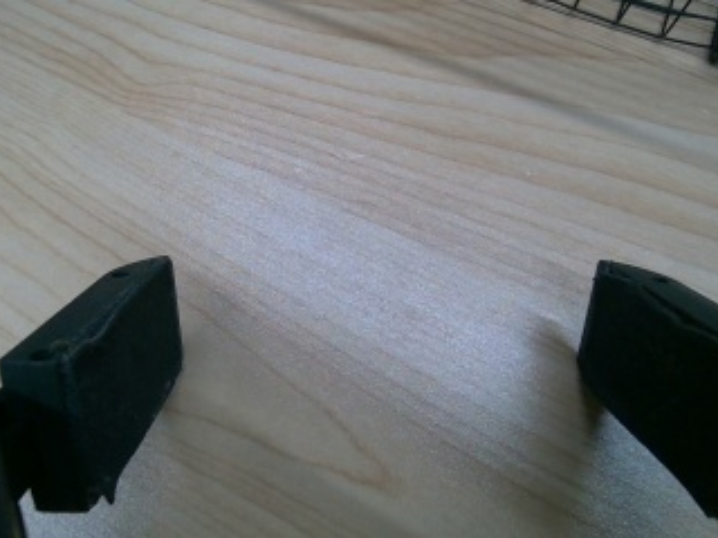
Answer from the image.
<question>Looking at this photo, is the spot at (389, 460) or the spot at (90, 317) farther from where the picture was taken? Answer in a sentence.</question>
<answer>That would be the spot at (389, 460).</answer>
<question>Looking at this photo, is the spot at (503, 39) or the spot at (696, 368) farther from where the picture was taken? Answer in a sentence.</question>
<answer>That would be the spot at (503, 39).</answer>
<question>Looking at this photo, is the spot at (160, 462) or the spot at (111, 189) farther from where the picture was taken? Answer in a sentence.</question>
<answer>That would be the spot at (111, 189).</answer>
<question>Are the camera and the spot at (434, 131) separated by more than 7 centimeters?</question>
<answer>Yep</answer>
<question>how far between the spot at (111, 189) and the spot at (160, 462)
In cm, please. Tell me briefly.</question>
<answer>6.7 centimeters or so.</answer>
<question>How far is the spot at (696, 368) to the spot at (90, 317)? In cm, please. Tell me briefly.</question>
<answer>Around 8.3 centimeters, point to point.</answer>
